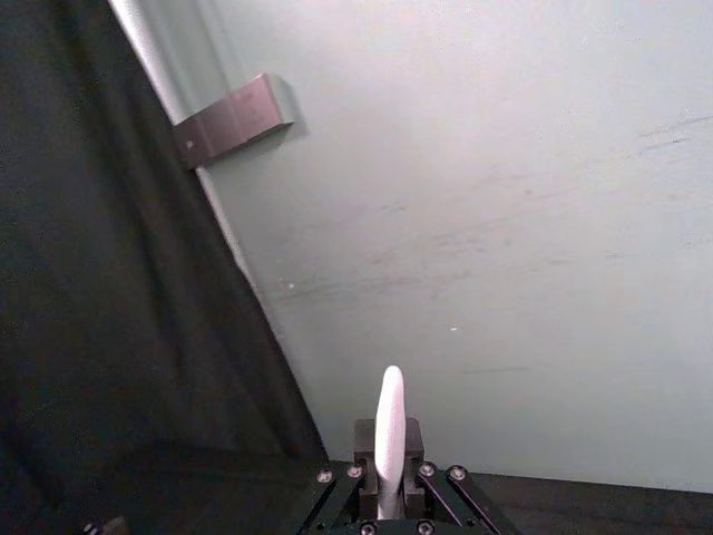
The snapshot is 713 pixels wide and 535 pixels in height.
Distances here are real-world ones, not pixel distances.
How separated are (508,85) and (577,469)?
2.231ft

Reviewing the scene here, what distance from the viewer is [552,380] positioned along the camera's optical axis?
753 millimetres

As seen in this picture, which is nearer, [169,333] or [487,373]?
[487,373]

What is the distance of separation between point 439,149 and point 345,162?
0.556 ft

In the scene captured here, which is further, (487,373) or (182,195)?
(182,195)

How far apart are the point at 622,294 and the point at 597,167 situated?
0.641 ft

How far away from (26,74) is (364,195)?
623mm

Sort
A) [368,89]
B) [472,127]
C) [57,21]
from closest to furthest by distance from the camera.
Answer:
1. [472,127]
2. [368,89]
3. [57,21]

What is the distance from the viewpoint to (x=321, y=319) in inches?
36.93

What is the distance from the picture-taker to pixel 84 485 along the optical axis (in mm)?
807

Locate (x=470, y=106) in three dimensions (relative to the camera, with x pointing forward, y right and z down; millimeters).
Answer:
(648, 170, -240)

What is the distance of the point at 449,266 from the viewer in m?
0.760

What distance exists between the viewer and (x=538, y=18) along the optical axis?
0.571 meters

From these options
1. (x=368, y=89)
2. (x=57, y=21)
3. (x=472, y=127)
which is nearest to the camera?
(x=472, y=127)

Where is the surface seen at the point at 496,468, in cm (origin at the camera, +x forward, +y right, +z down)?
(87.8, 28.3, 40.4)

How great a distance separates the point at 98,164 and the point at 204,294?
0.321 m

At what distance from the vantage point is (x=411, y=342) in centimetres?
85.4

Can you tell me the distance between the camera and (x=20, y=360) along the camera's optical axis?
74.5cm

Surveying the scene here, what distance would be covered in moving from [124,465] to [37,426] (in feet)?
0.542

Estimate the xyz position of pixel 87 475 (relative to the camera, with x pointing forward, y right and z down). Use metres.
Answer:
(0.813, -0.502, 0.388)

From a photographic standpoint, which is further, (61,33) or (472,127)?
(61,33)

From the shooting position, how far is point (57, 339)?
0.785 m

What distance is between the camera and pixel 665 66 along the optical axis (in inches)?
20.95
